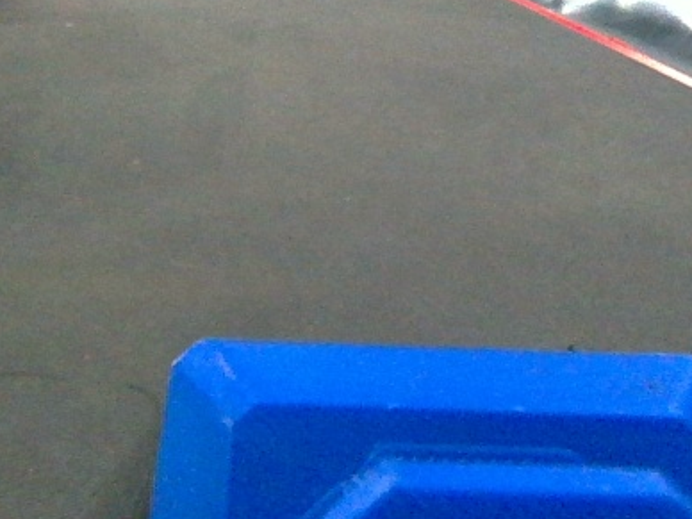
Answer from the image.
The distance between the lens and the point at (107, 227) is 517 millimetres.
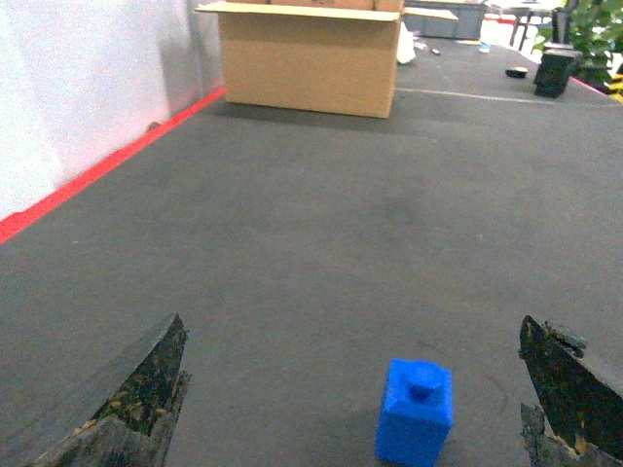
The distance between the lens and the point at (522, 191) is 728 millimetres.
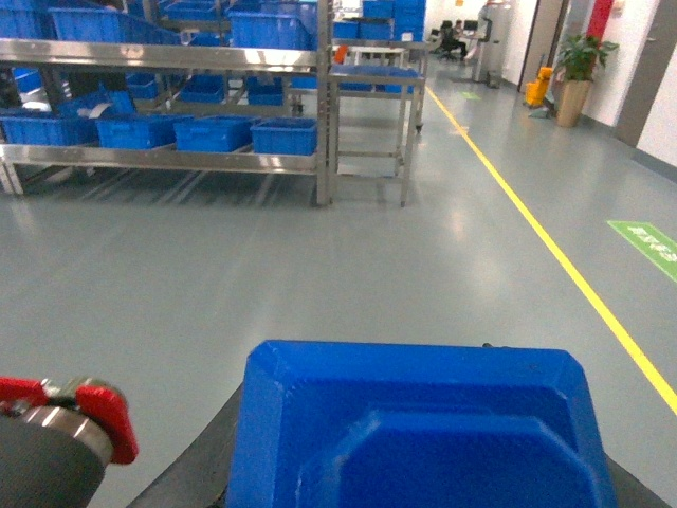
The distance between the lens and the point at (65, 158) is 2476 millimetres.
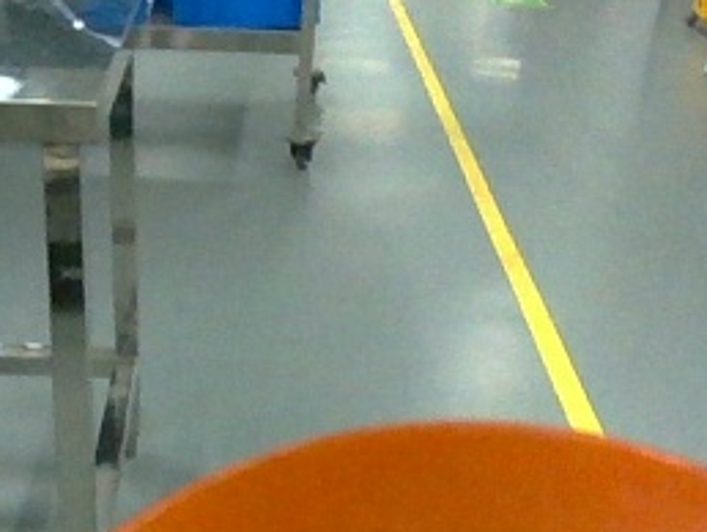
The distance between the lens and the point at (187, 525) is 78 millimetres.
